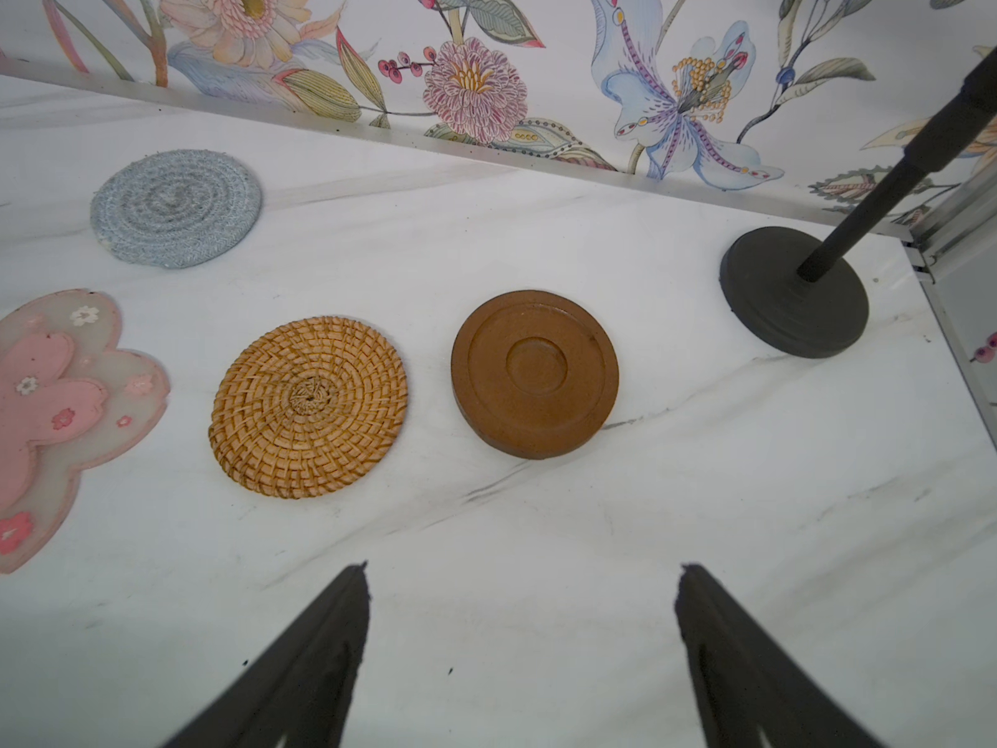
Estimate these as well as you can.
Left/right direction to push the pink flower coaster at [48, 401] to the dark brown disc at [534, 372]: right.
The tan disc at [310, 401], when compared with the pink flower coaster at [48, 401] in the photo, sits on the right.
